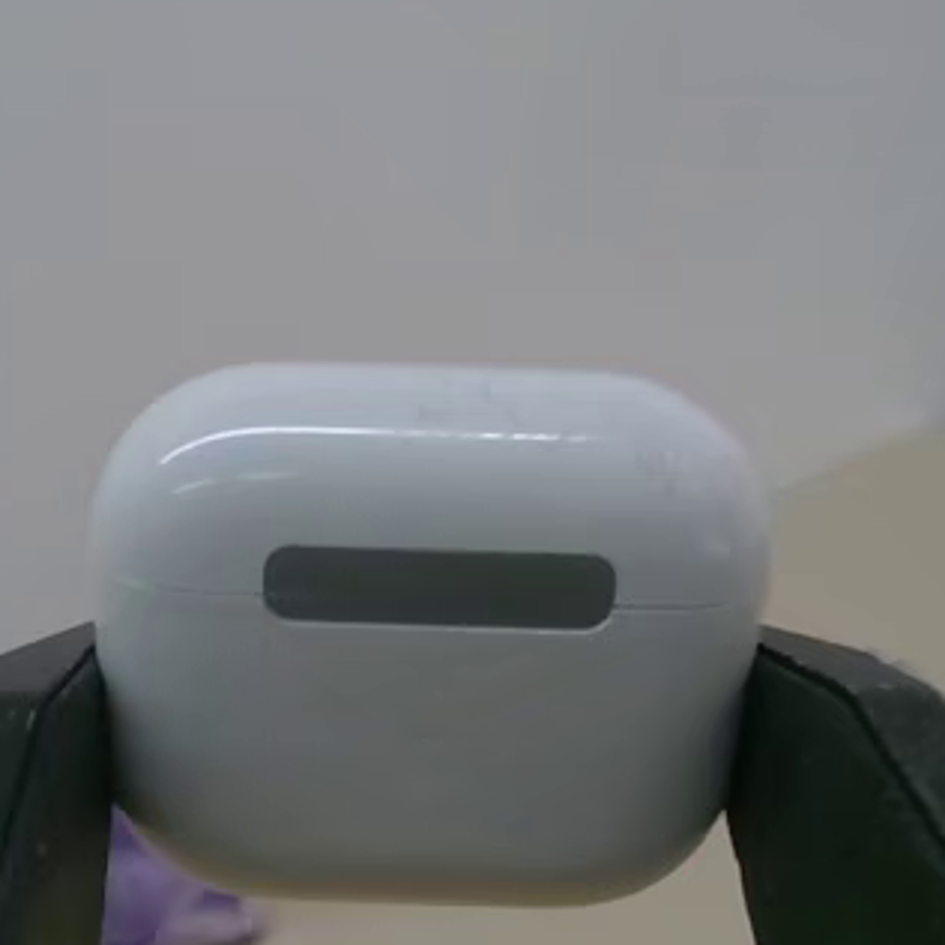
Would a ruler show the closed white case as wider than 6 centimeters?
Answer:
no
Estimate depth: the closed white case. I need it in cm. Digits only.
Answer:
8.4
